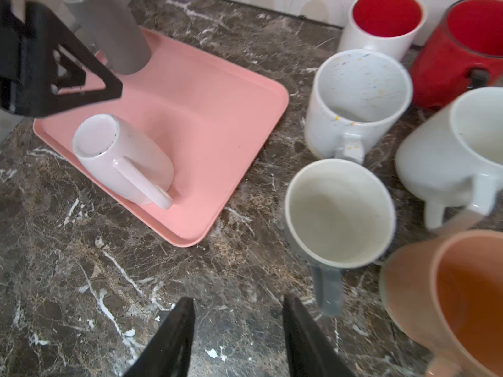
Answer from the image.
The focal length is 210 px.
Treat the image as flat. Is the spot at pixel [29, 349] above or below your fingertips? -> Below.
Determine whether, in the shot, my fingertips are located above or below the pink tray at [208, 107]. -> Below.
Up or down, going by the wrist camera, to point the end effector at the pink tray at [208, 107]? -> Up.
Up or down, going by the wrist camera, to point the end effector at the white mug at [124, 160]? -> Up.
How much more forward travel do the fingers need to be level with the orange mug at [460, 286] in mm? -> Around 84 mm.
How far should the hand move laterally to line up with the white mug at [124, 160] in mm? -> 117 mm to the left.
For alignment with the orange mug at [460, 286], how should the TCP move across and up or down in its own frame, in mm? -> 226 mm to the right / 92 mm down.
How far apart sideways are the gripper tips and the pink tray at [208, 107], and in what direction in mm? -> 44 mm to the left.
